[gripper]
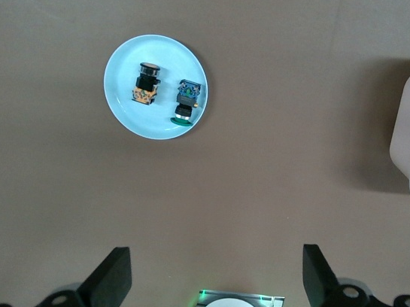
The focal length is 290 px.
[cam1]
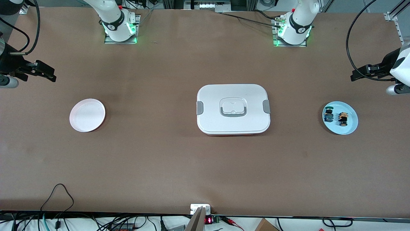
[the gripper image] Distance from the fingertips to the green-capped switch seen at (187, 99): 37.2 cm.
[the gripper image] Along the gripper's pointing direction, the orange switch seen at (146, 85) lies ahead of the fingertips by 34.6 cm.
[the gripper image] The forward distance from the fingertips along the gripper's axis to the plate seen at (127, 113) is 38.7 cm.
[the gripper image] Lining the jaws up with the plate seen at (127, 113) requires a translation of 19.5 cm to the left and 8.0 cm up.
